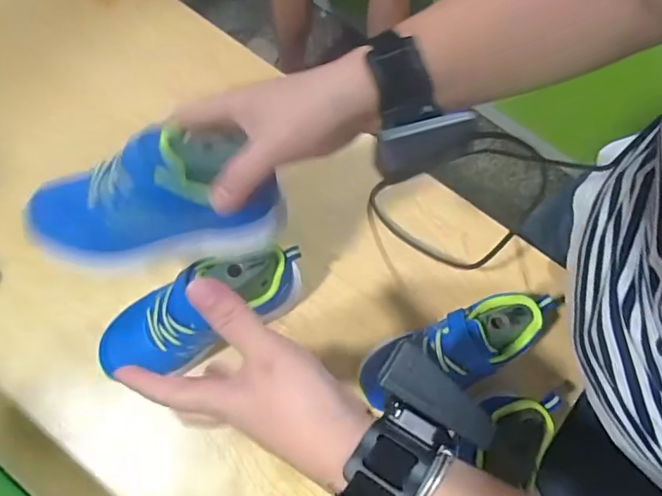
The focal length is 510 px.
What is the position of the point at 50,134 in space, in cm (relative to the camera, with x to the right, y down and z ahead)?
(-30.0, -12.2, 54.3)

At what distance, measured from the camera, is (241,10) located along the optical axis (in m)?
1.45

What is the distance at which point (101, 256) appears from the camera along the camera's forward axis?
0.39 m

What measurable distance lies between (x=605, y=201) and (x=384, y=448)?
272 mm

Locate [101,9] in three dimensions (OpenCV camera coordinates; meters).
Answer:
(-0.264, -0.274, 0.584)

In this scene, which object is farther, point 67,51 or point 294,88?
point 67,51

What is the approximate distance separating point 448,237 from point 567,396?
0.609 ft

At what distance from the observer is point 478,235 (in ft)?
1.70

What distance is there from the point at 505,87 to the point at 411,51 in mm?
77

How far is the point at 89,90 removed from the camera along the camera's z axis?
0.56m

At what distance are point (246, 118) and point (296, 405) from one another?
0.19m

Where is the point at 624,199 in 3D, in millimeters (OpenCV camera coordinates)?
(214, -36, 371)

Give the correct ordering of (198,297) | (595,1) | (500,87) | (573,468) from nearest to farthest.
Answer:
(198,297), (595,1), (500,87), (573,468)

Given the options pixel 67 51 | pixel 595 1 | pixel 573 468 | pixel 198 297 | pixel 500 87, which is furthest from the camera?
pixel 67 51

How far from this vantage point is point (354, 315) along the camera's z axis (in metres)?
0.49

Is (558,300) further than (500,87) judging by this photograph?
Yes

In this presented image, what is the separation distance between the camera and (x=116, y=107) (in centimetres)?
55.8

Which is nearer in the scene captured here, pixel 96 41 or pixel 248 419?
pixel 248 419

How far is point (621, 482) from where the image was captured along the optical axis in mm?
459

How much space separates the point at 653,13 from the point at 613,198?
131 mm

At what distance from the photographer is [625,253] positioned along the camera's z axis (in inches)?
13.73

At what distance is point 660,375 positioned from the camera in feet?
1.03

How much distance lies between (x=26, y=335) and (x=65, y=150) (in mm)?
197
